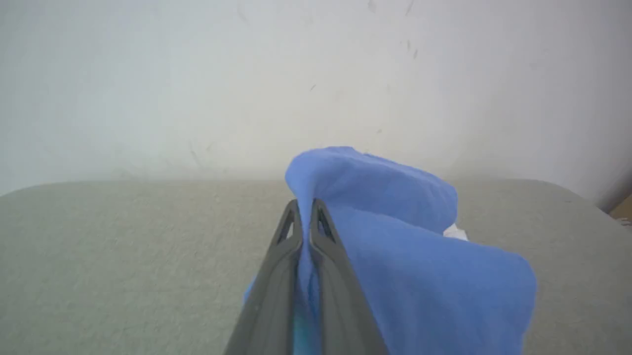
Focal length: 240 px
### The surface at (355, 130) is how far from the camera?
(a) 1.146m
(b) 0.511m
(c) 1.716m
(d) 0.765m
b

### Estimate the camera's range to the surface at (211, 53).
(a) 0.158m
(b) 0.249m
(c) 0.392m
c

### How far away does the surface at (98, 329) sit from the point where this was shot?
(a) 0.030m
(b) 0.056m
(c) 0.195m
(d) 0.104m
c

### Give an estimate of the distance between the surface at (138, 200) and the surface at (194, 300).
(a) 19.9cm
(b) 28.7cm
a

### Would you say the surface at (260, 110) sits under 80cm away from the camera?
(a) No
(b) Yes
b

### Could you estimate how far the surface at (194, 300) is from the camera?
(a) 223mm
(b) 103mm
a

